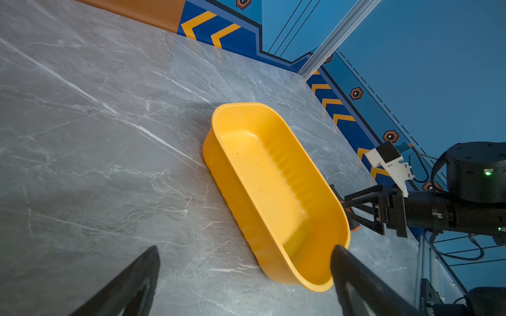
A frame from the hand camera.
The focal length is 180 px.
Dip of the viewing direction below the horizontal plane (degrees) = 41
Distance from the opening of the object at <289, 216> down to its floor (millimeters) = 64
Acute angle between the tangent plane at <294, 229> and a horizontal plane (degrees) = 1
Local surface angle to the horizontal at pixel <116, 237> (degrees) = 0
